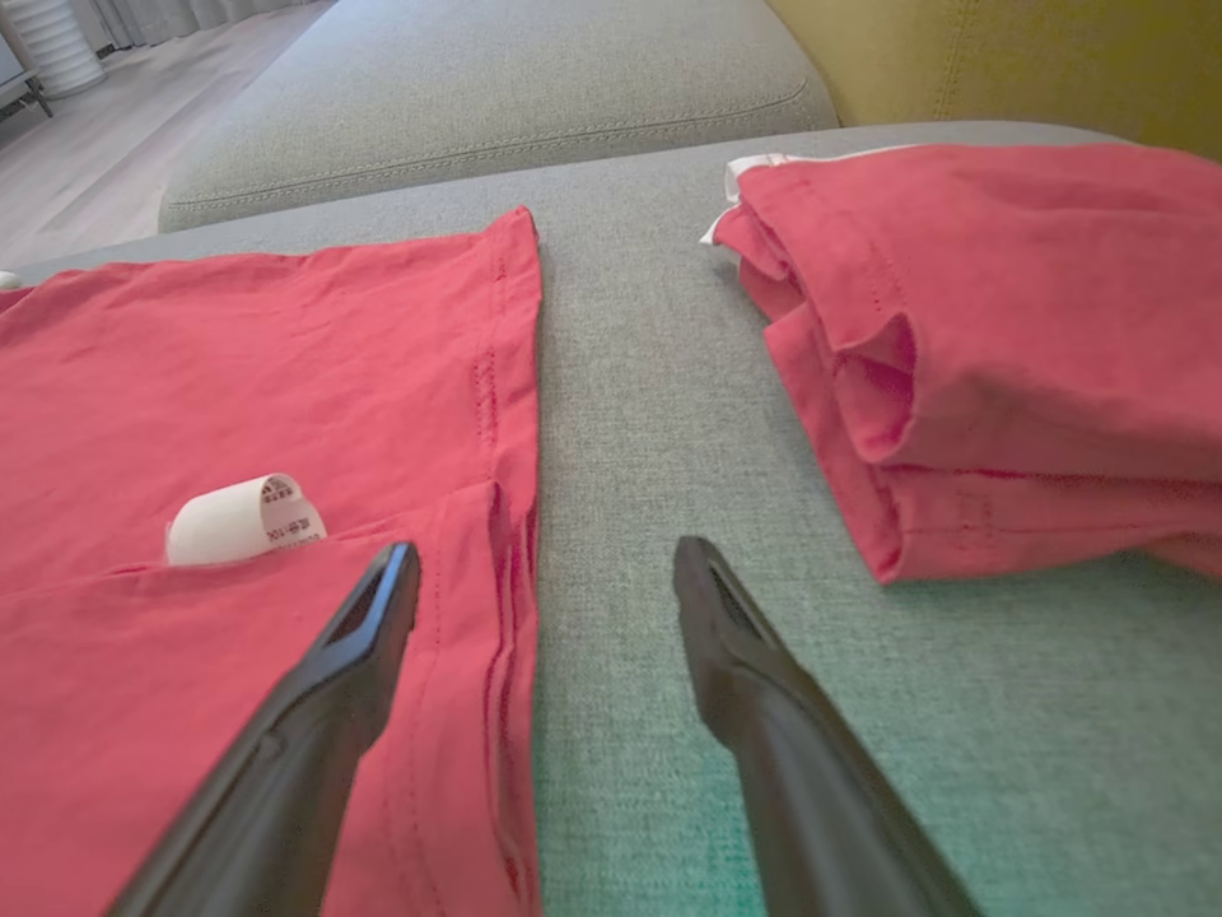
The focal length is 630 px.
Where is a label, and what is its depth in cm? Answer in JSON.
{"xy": [243, 520], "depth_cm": 14.1}
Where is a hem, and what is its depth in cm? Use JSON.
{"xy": [511, 422], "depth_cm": 16.3}
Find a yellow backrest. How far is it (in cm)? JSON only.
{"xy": [1057, 64], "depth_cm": 34.0}
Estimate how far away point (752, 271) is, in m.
0.182
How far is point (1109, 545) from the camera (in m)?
0.110
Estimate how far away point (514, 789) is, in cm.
10.8
